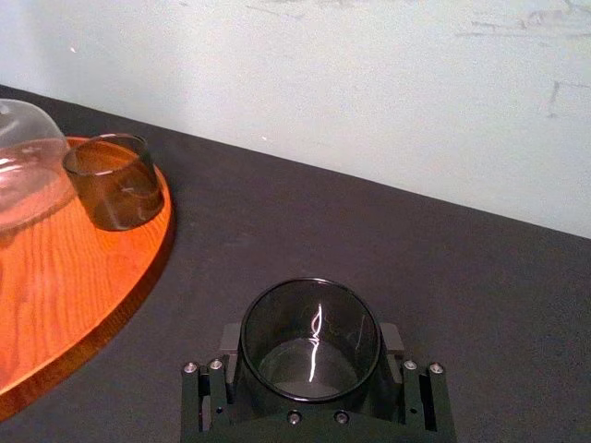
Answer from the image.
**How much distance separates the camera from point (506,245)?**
Approx. 30.0 centimeters.

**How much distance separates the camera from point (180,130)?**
Approx. 47.1 centimeters.

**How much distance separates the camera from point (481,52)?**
Approx. 27.4 centimeters.

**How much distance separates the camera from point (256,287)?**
Approx. 26.6 centimeters.

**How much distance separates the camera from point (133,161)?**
Approx. 28.4 centimeters.

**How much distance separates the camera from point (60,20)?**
Approx. 45.6 centimeters.

